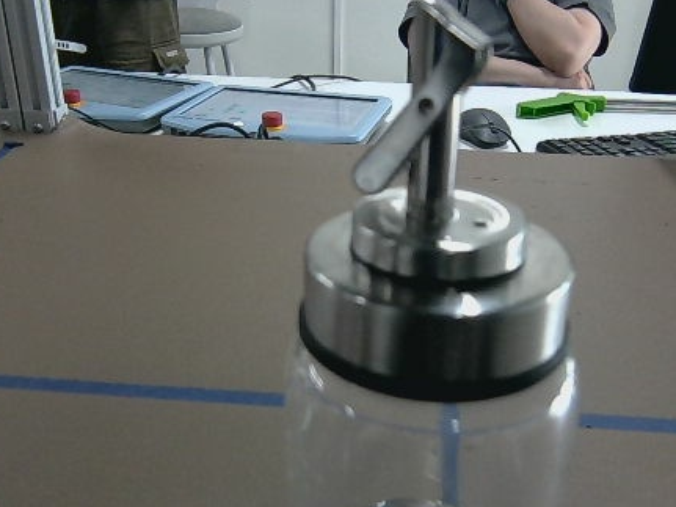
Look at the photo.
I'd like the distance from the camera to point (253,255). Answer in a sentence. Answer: Its depth is about 19.7 inches.
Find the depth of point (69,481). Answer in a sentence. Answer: Its depth is about 12.2 inches.
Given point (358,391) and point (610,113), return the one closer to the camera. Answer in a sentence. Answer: Point (358,391) is nearer the lens.
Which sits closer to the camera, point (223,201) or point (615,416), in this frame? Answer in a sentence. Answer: Point (615,416) is closest.
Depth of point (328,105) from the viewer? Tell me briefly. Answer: Depth: 43.7 inches.
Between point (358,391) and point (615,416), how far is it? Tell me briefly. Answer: approx 10.5 inches
